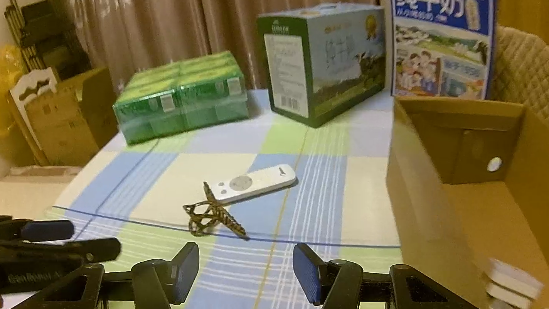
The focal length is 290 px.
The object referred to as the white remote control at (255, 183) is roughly 115 millimetres long.
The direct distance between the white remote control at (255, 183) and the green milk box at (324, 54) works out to 252 millimetres.
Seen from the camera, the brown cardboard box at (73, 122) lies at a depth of 1050 millimetres.
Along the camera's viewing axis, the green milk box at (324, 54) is 442 millimetres out.
